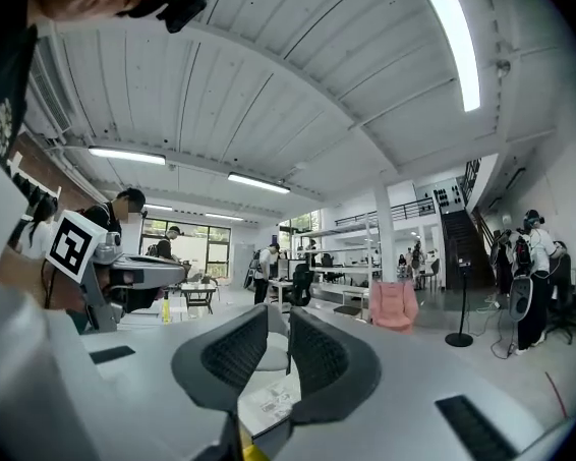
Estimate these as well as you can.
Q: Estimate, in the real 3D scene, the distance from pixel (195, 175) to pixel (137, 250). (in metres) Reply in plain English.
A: distance from pixel (195, 175) to pixel (137, 250) is roughly 4.1 meters
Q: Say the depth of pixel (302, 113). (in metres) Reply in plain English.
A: Measured from the camera, pixel (302, 113) is 1.6 meters away.
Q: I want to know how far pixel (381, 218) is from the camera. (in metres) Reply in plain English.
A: The distance from the camera to pixel (381, 218) comes out to 2.8 meters.
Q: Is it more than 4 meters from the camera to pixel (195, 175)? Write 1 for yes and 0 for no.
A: 0
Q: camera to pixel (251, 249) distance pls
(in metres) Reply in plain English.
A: The z-distance from the camera to pixel (251, 249) is 5.7 meters.
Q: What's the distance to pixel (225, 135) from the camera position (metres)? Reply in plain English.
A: Seen from the camera, pixel (225, 135) lies at a depth of 2.0 meters.
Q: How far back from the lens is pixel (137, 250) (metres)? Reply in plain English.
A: The distance from the camera to pixel (137, 250) comes out to 4.1 meters.
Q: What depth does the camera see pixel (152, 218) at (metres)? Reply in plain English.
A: From where the picture was taken, pixel (152, 218) is about 4.6 meters away.
